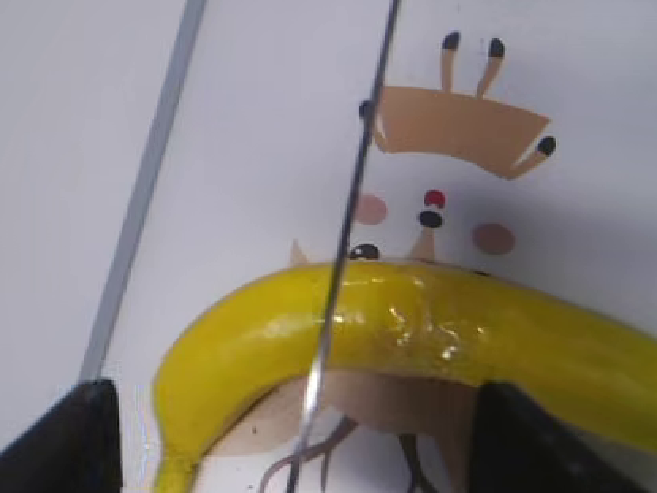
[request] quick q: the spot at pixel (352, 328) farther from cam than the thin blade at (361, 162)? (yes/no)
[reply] no
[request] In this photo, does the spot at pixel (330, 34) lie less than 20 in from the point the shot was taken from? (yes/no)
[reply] yes
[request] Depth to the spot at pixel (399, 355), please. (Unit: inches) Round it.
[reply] about 10 in
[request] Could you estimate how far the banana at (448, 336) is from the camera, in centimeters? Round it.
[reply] about 24 cm
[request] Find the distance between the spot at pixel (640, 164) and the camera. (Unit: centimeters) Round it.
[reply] about 27 cm
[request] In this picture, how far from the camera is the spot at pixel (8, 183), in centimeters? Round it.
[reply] about 31 cm
